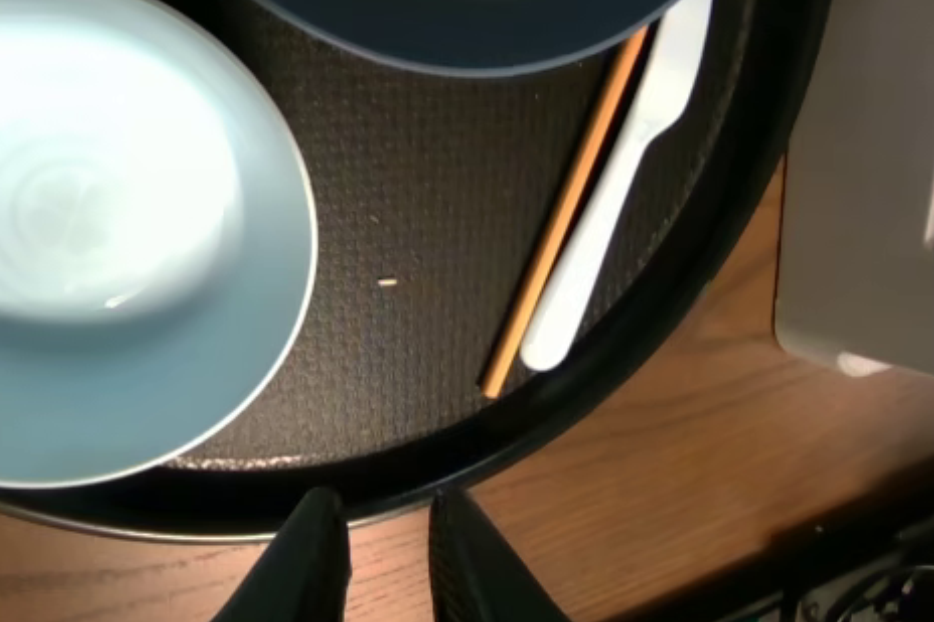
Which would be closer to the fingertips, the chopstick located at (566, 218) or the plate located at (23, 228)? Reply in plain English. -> The plate is closer.
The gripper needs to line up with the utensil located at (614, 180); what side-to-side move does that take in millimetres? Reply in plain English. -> From here, 82 mm to the right.
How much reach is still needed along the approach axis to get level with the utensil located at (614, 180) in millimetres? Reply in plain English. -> 159 mm in the pointing direction.
